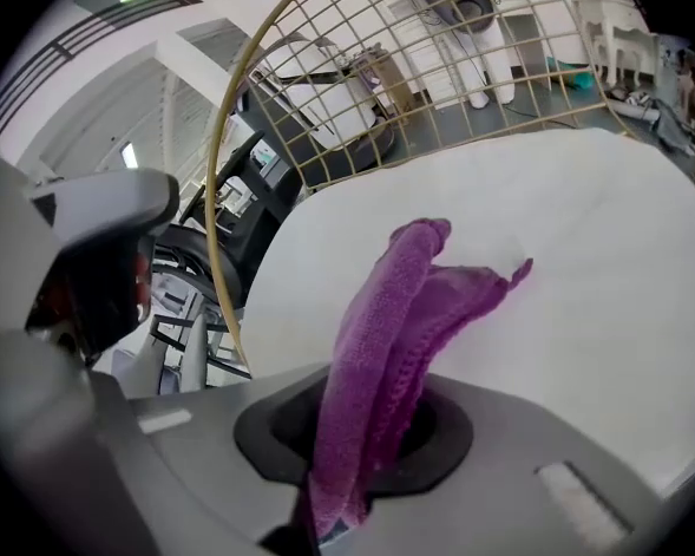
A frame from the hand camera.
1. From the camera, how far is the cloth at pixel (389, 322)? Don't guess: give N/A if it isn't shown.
approximately 6.5 centimeters
